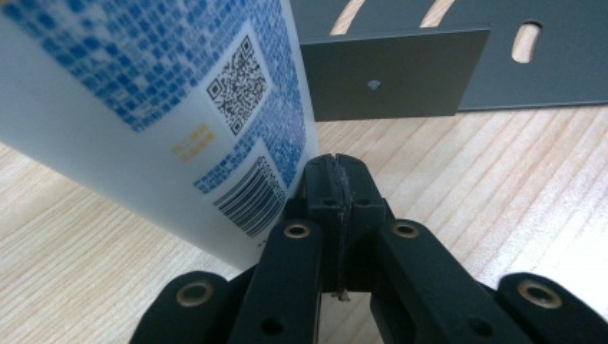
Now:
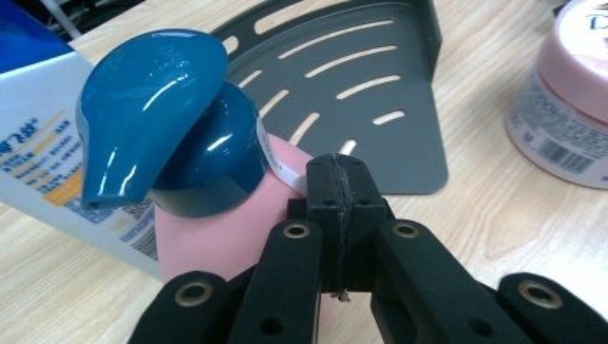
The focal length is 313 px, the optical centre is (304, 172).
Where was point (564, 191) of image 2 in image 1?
out of view
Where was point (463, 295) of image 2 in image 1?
on the gripper
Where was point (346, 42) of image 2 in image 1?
out of view
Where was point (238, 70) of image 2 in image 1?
out of view
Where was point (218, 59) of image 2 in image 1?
out of view
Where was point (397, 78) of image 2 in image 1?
out of view
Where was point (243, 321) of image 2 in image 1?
on the gripper
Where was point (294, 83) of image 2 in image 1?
out of view
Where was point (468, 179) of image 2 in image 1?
out of view
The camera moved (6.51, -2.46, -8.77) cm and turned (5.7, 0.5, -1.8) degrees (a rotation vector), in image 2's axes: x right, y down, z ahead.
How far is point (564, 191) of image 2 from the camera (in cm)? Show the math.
In image 1: out of view, so can't triangulate
Depth ≈ 18.8 cm
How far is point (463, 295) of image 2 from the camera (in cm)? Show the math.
In image 1: it moves with the camera, so can't triangulate
Depth ≈ 5.4 cm
